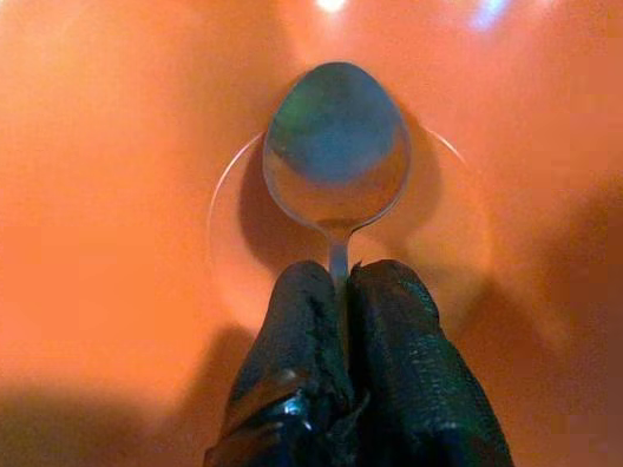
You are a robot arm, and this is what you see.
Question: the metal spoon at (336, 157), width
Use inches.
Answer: 1.7 in

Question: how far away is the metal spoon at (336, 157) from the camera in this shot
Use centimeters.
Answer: 13.0 cm

